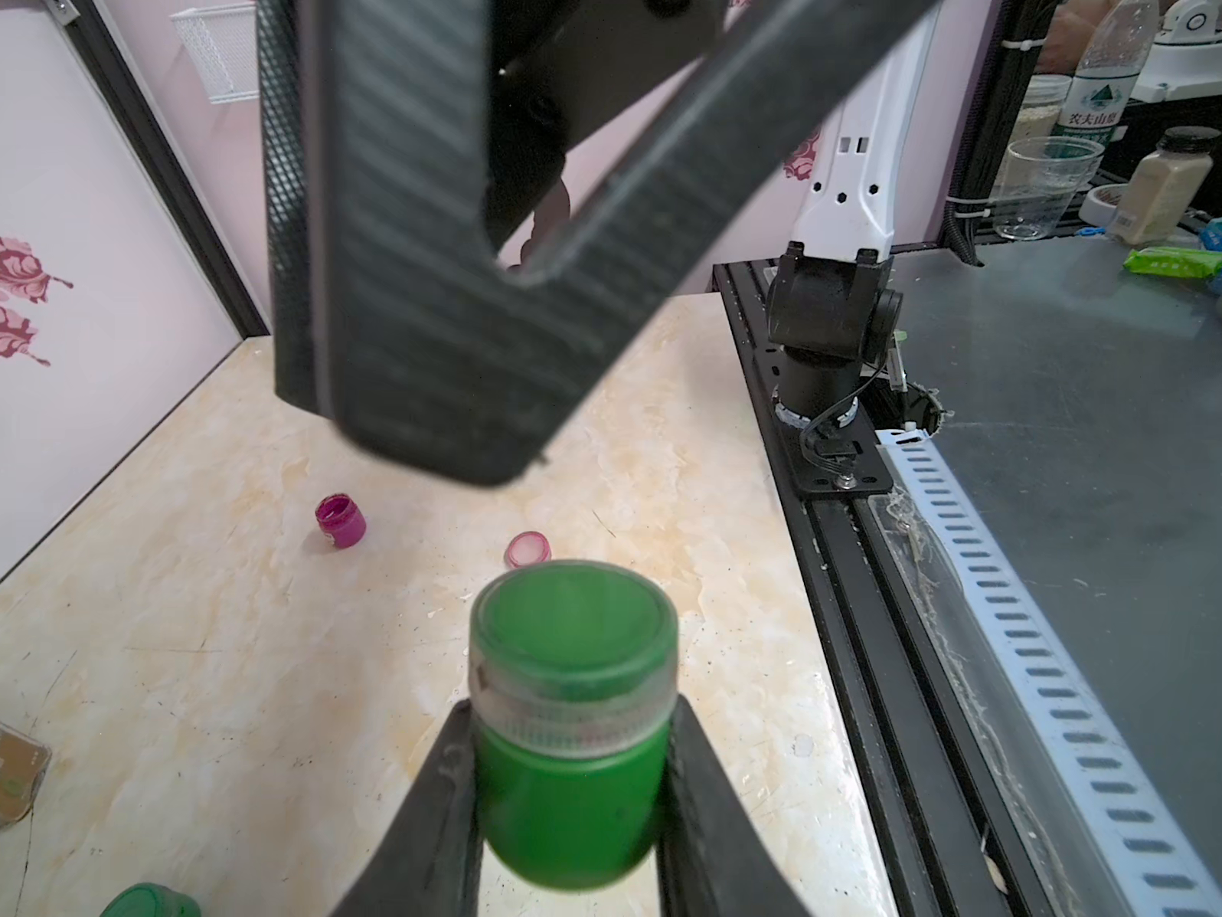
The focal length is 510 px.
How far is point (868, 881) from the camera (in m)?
0.242
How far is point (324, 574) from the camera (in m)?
0.427
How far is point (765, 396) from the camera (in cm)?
50.5
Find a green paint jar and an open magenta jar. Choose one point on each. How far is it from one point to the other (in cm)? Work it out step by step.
Green paint jar: at (571, 801), depth ≈ 7.1 cm
Open magenta jar: at (340, 522), depth ≈ 43.4 cm
Offset in the image plane ≈ 18.9 cm
Depth offset = 43.4 - 7.1 = 36.3 cm
Straight-line distance = √(offset in the image plane² + depth offset²) = √(18.9² + 36.3²) = 40.9 cm
